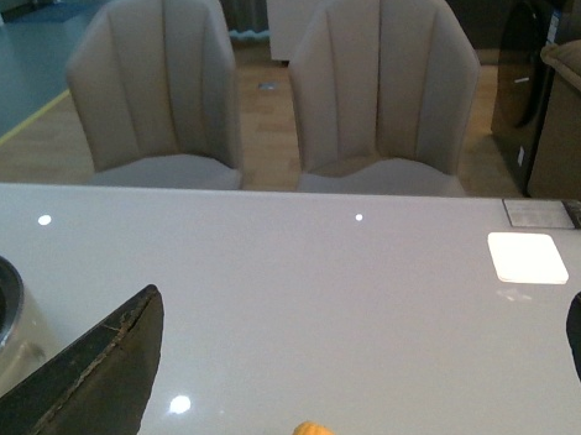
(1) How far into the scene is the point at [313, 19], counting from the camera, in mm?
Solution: The depth is 1089 millimeters.
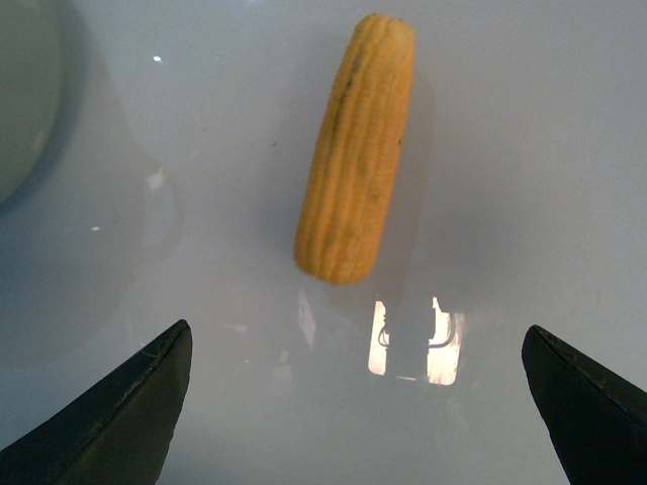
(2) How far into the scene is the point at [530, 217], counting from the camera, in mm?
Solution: The depth is 255 millimeters.
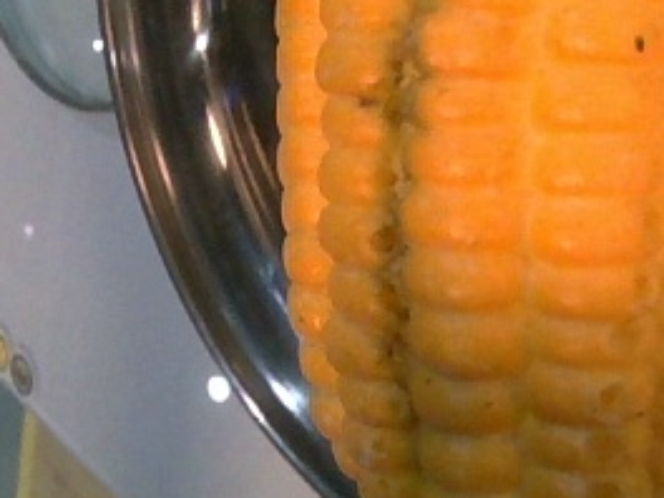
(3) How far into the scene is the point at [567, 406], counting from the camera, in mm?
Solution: The depth is 64 millimeters.
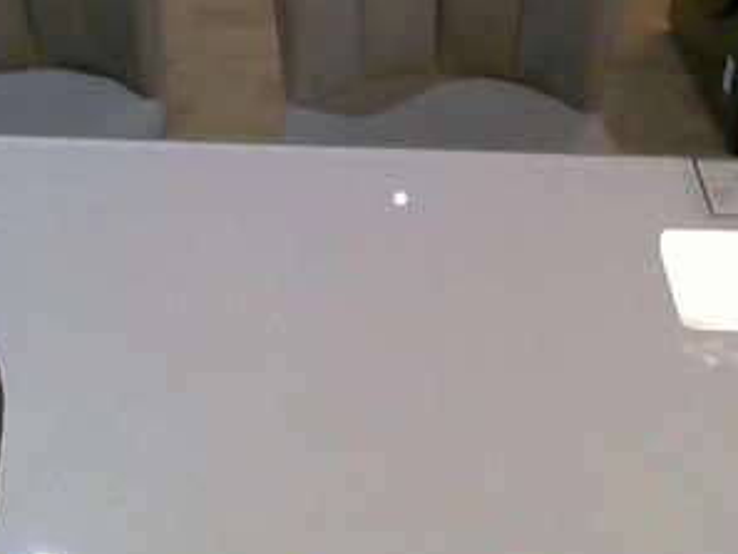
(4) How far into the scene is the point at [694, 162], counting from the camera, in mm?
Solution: The depth is 779 millimeters.
